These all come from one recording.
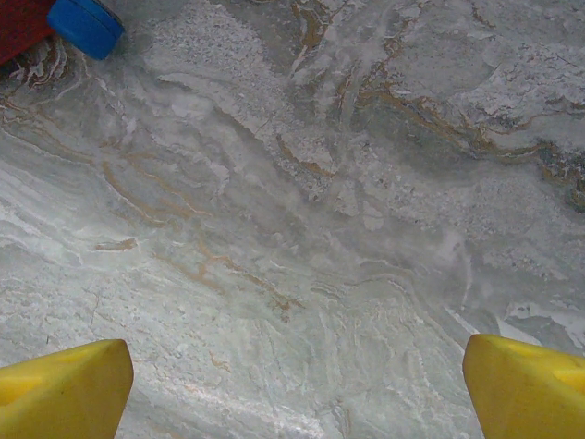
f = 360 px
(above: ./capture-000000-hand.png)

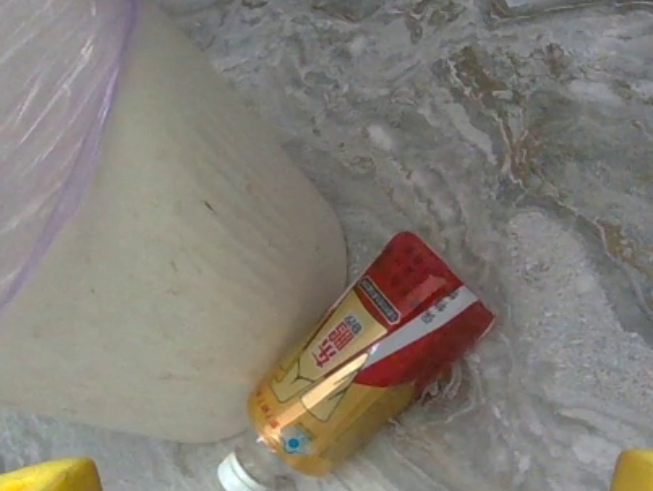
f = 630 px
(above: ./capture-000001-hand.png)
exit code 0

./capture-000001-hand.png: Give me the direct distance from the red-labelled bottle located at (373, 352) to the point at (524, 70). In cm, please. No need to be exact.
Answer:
Estimated: 24 centimetres.
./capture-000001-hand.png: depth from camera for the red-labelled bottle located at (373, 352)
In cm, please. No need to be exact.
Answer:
It's roughly 33 centimetres from the lens.
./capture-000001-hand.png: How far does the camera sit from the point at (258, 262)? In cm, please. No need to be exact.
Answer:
About 34 centimetres.
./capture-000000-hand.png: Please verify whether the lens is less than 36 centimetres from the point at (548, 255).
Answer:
yes
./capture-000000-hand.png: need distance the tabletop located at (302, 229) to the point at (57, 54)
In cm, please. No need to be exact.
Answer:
I get 18 centimetres.
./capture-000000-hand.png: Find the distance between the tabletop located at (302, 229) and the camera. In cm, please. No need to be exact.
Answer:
I'd say 21 centimetres.
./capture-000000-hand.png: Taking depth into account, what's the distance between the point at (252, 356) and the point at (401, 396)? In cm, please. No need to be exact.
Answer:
They're about 9 centimetres apart.
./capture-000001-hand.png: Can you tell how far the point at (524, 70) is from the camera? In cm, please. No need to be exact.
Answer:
Maybe 44 centimetres.
